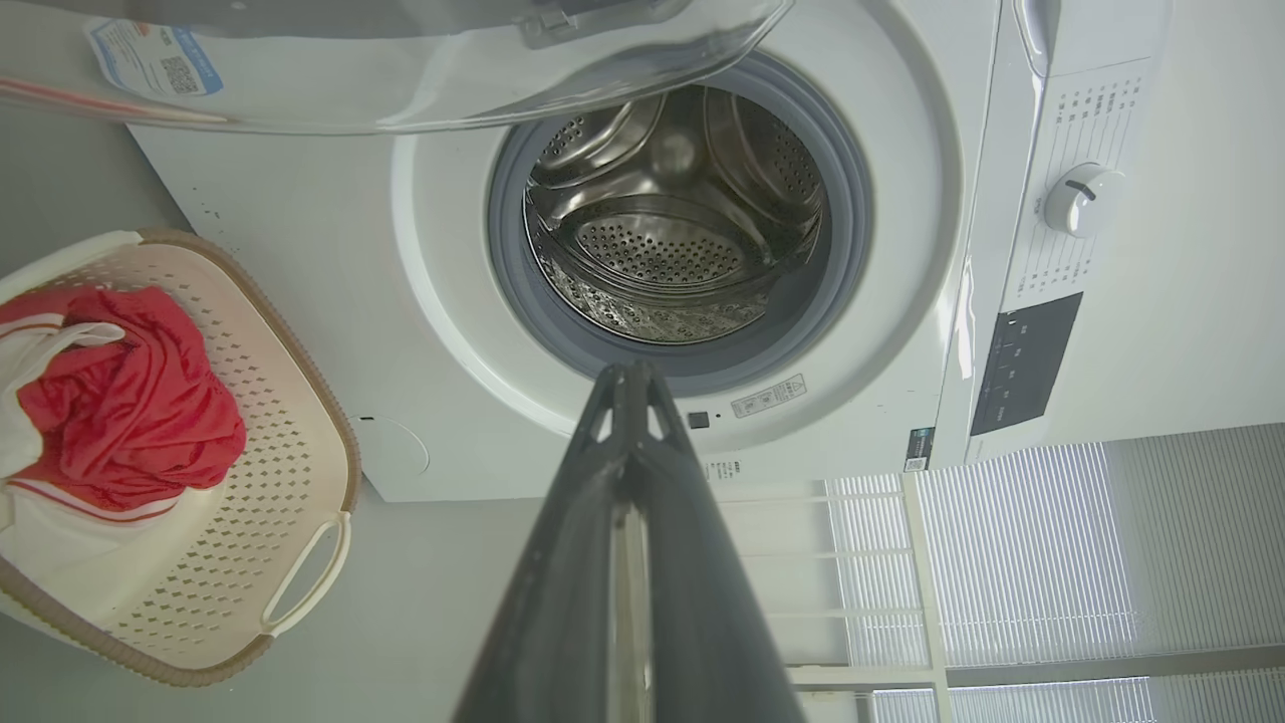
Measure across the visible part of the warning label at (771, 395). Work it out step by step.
Actual span ≈ 8.2 cm
Opposite edges: (733, 412), (803, 383)
Apparent span = √((803 - 733)² + (412 - 383)²) = 76 px
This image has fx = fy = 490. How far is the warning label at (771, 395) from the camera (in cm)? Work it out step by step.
Depth = focal length · actual span / apparent span = 490 · 8.2 / 76 = 52.9 cm
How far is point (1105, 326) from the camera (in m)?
0.47
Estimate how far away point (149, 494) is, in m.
0.40
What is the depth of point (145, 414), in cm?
34.7
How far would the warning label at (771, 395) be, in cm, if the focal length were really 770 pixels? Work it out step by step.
Depth = focal length · actual span / apparent span = 770 · 8.2 / 76 = 83.1 cm
